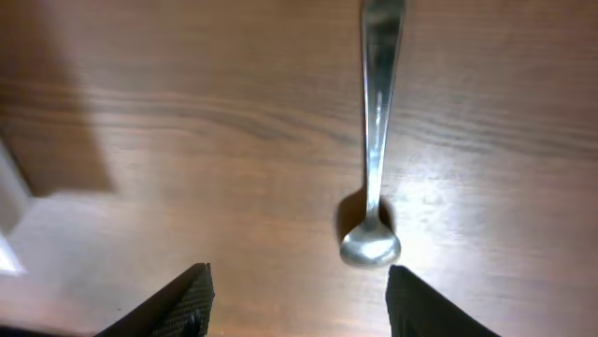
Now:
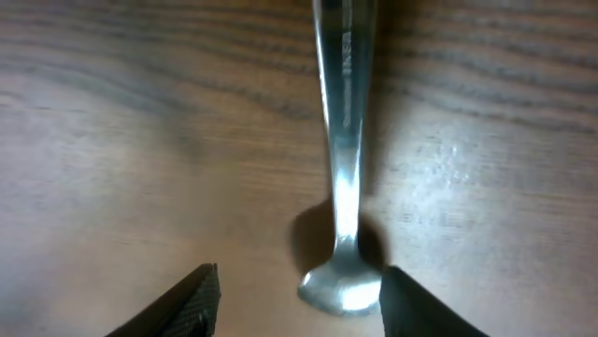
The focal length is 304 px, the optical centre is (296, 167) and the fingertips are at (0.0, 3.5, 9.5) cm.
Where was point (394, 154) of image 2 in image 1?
[396, 163]
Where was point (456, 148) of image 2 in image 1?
[429, 160]
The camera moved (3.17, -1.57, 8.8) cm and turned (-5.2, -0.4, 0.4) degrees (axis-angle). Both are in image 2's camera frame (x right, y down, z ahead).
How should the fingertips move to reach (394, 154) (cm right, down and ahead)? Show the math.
In image 1: (396, 163)
Lens distortion: small, but the shift is too small to rely on once the turn is undone
Estimated depth ≈ 9.4 cm
Right of the camera = (x − centre x) × depth ÷ focal length = (394 − 296) × 9.4 ÷ 304 = 3.0 cm
Down from the camera = (y − centre y) × depth ÷ focal length = (154 − 167) × 9.4 ÷ 304 = -0.4 cm
From the fingertips = (right, down, depth) − fingertips = (3.0, -0.4, 9.4) − (0.0, 3.5, 9.5) = (3.0, -3.9, -0.1) cm
Is that point where the fingertips would close? no
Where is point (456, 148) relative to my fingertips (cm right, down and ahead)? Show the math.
In image 1: (429, 160)
Lens distortion: small
With the camera's turn undone = (429, 160) rotated by (5.2, 0.4, -0.4) degrees = (432, 131)
Disparity in x = 432 − 456 = -24 px
Pixels from centre = 432 − 296 = 136 px
Depth = (focal length × move right − pixels from centre × move ahead) ÷ disparity = (304 × 3.17 − 136 × 8.8) ÷ (-24) = (963.68 − 1196.8) ÷ (-24) = -233.12 ÷ (-24) = 9.7 cm
Right of the camera = (x − centre x) × depth ÷ focal length = (456 − 296) × 9.7 ÷ 304 = 5.1 cm
Down from the camera = (y − centre y) × depth ÷ focal length = (148 − 167) × 9.7 ÷ 304 = -0.6 cm
From the fingertips = (right, down, depth) − fingertips = (5.1, -0.6, 9.7) − (0.0, 3.5, 9.5) = (5.1, -4.1, 0.2) cm
Is that point where the fingertips would close? no
